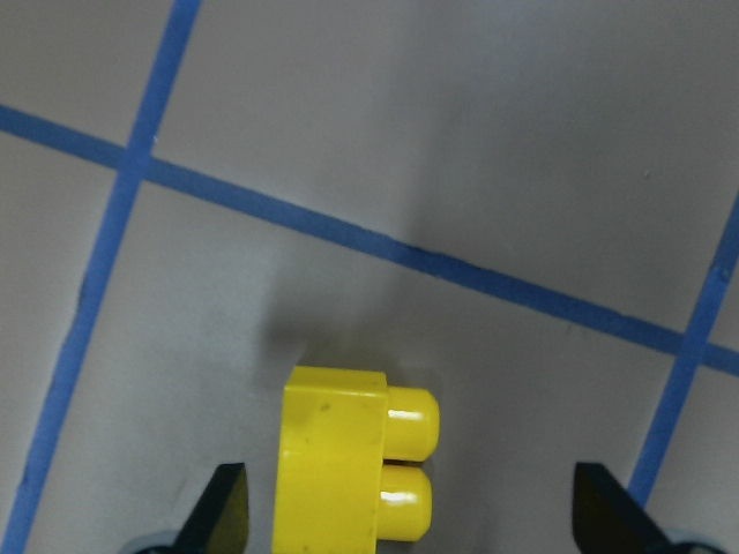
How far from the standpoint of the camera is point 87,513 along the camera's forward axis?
0.221 meters

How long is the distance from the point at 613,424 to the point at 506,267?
0.080m

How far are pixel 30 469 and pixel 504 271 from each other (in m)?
0.210

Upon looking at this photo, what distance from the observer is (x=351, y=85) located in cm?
21.2

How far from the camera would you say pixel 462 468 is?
0.223 meters

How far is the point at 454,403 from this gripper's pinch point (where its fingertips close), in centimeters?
6.5

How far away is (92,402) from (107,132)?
0.109 m

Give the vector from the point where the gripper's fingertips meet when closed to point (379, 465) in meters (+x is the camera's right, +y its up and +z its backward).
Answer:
(-0.010, -0.010, -0.033)

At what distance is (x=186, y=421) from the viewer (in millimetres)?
220

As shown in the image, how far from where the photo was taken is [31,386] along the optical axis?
0.218 meters

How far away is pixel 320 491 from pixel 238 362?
0.201 feet

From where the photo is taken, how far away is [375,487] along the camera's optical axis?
0.635ft

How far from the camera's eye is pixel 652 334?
0.718ft

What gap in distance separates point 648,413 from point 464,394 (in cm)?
7.7

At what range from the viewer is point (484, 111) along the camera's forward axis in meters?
0.213

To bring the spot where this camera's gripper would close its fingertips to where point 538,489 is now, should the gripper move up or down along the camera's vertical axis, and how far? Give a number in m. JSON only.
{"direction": "down", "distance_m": 0.031}

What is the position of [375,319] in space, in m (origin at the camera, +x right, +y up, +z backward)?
(0.001, -0.016, -0.218)

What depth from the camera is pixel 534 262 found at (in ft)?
0.711

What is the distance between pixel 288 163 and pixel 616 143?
0.131 meters

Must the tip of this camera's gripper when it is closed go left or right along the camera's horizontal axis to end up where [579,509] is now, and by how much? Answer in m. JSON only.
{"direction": "right", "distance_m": 0.042}

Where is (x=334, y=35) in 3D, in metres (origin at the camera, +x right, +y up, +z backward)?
(-0.015, 0.096, -0.211)

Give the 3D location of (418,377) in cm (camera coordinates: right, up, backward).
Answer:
(1.9, -4.1, -22.0)
